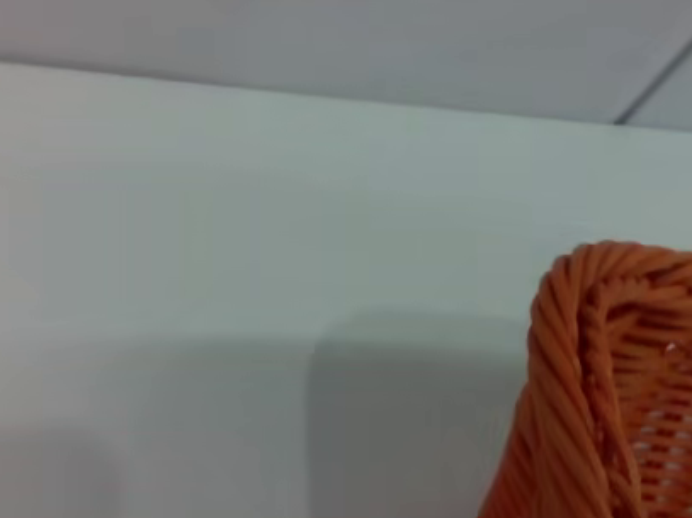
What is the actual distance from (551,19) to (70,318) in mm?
199

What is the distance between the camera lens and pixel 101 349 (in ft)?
0.951

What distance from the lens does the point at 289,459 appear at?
0.292 meters

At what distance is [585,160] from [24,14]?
22.2 cm

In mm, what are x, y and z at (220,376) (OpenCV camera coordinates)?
(-36, 34, 297)

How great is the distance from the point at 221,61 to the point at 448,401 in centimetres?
13.6

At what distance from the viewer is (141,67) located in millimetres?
344

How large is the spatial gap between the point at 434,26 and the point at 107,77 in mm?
112

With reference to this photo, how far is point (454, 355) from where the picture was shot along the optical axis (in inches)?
13.10

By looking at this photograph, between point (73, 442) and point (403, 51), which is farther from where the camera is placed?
point (403, 51)

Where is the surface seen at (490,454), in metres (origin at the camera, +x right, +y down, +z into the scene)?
(0.044, 0.060, 0.317)

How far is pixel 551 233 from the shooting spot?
38.5 cm

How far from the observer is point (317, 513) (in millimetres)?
286

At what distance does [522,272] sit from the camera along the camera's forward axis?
0.367 m

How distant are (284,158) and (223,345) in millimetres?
80

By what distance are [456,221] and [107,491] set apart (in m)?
0.160

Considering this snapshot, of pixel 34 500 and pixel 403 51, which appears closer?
pixel 34 500

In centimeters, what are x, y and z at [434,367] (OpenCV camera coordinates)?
(2.8, 3.5, 32.7)

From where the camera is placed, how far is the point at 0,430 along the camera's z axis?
268mm

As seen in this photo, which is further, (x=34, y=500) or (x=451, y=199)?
(x=451, y=199)

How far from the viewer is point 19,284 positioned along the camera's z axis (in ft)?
0.958
